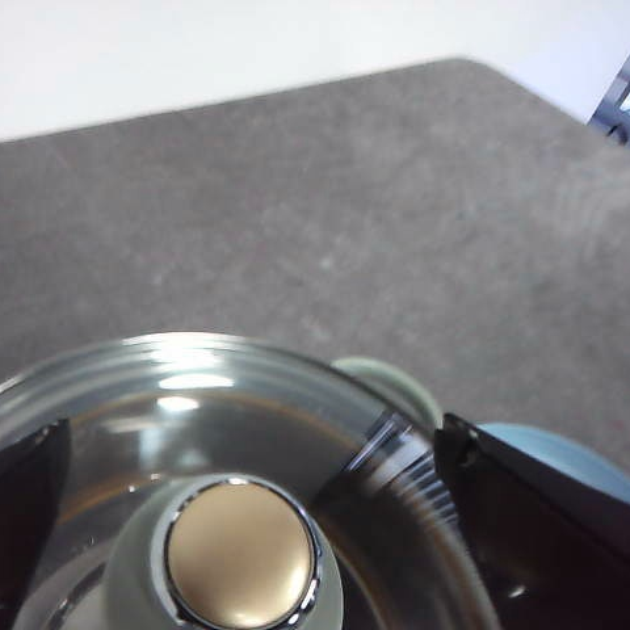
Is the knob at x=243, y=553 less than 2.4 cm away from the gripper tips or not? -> no
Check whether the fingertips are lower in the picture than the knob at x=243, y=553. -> no
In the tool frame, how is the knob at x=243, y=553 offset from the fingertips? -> left by 0.3 cm, down by 4.2 cm, forward by 1.1 cm
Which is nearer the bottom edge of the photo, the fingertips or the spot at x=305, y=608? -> the spot at x=305, y=608
